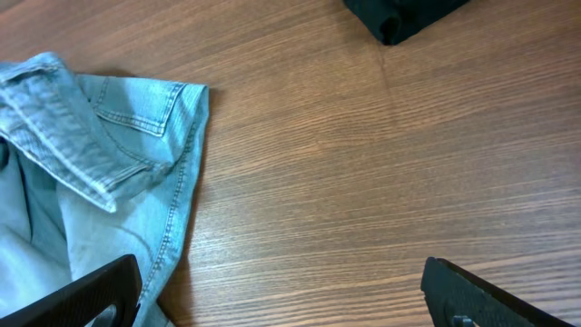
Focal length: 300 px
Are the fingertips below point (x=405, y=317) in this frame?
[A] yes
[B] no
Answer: [B] no
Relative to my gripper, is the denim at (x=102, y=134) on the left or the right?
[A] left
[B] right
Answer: [A] left
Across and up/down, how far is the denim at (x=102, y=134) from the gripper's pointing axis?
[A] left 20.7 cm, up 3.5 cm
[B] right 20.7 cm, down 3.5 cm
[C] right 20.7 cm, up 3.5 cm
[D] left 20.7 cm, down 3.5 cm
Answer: [D] left 20.7 cm, down 3.5 cm
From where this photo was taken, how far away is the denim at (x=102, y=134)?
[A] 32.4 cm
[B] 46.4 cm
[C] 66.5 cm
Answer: [A] 32.4 cm
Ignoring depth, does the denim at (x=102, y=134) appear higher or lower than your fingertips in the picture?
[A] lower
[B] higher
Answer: [B] higher
